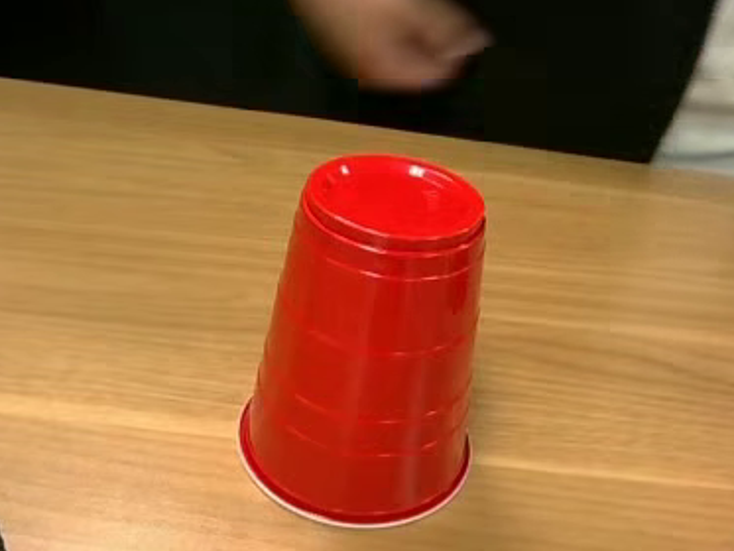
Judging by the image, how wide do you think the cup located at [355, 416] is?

7.1 centimetres

